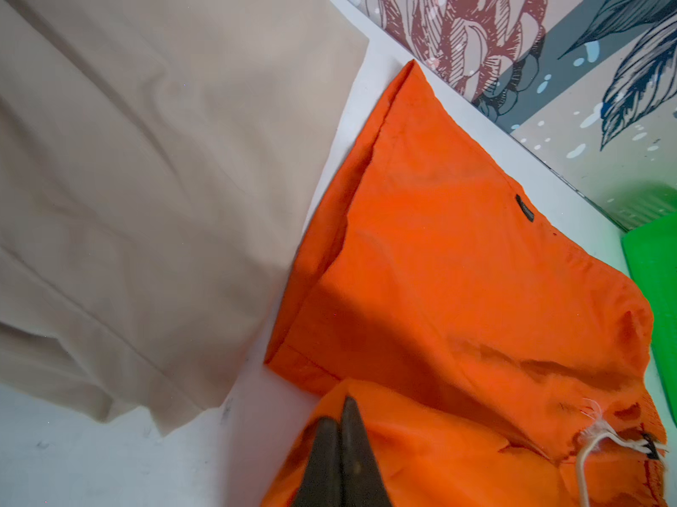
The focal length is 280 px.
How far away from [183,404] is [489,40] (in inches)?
17.88

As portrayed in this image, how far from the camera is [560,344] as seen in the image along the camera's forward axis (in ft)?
1.062

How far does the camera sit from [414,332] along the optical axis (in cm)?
21.1

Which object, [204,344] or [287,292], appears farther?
[287,292]

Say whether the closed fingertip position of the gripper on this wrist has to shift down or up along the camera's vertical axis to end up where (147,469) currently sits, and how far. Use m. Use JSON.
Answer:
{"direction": "down", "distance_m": 0.043}

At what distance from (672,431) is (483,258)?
441 mm

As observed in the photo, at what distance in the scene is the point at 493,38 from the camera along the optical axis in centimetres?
34.3

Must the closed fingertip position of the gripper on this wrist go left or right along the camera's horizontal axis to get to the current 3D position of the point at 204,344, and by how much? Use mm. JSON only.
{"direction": "left", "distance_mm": 58}

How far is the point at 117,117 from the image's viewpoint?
13.5 centimetres

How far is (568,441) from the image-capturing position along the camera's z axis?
0.262 metres

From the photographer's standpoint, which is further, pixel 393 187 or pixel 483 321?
pixel 483 321

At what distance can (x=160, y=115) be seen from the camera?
0.484ft

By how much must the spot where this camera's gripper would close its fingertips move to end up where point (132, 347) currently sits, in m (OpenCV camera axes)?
(-0.077, -0.016, 0.013)

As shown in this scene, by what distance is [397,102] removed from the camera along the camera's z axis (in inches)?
10.93

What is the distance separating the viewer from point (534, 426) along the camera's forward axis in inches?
9.82

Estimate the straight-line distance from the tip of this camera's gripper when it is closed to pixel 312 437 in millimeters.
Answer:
15

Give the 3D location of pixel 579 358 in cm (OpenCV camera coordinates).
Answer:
(28.1, 11.5, 33.6)

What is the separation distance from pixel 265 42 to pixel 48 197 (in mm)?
143

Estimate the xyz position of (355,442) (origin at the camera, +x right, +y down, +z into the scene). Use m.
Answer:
(0.004, 0.045, 0.074)

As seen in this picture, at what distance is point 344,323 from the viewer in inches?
7.57

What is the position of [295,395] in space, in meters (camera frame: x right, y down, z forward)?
(-0.026, 0.079, 0.173)

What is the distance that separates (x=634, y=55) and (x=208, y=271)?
519 mm

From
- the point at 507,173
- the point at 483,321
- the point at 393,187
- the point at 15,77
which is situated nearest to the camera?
the point at 15,77

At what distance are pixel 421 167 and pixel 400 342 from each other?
6.28 inches

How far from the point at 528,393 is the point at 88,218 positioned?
330 mm

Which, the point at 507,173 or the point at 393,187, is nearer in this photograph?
the point at 393,187

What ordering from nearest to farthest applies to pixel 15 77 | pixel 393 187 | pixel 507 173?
pixel 15 77 → pixel 393 187 → pixel 507 173
